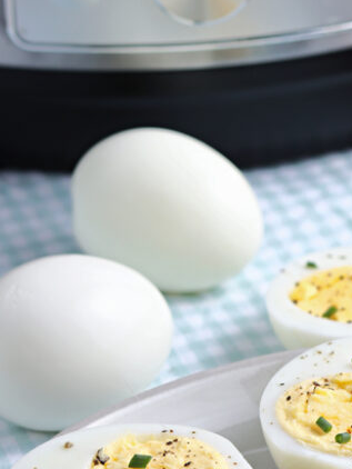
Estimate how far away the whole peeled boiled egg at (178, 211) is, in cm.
73.1
